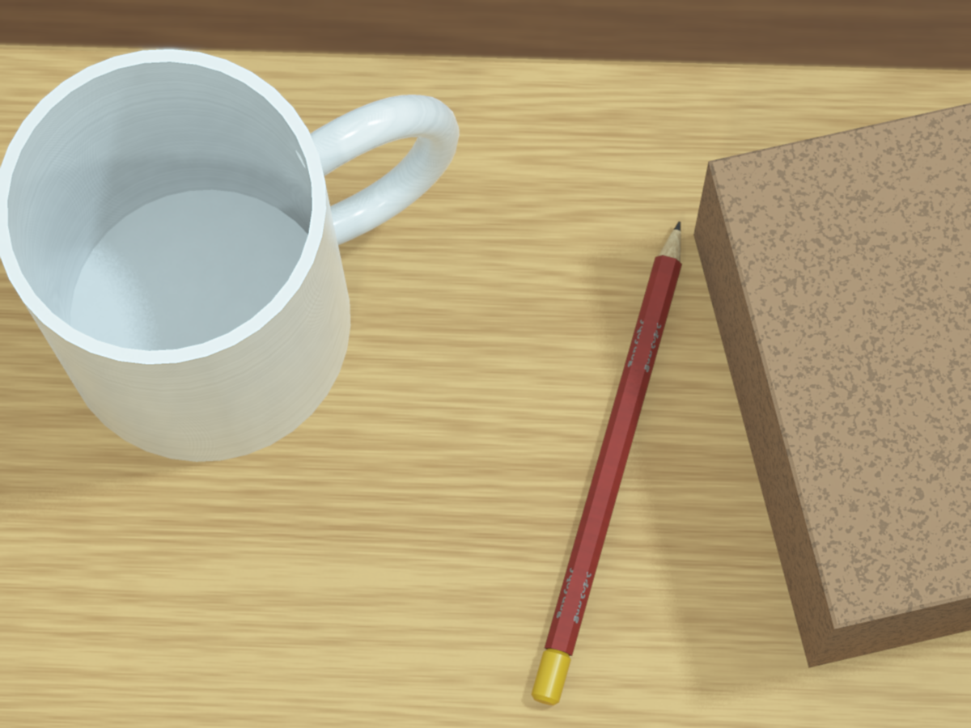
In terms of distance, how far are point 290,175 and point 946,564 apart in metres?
0.181

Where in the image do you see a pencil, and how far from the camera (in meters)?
(608, 473), 0.659 meters

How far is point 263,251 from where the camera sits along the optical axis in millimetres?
678

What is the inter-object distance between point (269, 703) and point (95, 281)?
0.117 meters

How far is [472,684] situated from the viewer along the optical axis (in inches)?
25.65

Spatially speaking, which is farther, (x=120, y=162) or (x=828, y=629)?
(x=120, y=162)

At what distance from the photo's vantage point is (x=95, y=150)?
0.634 m

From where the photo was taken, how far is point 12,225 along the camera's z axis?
596 millimetres

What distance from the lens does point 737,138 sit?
689 millimetres

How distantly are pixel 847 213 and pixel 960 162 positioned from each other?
0.098 ft

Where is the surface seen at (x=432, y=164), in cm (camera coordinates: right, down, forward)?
(-1.3, -4.8, 64.4)

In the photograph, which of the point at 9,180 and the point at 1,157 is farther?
the point at 1,157

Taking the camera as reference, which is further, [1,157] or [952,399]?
[1,157]

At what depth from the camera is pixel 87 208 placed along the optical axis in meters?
0.657

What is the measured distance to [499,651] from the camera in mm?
654

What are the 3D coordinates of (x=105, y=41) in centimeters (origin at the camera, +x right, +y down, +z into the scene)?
(-23.6, -20.1, 164.9)

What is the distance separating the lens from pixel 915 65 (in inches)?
64.52

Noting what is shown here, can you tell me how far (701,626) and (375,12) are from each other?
3.428 ft
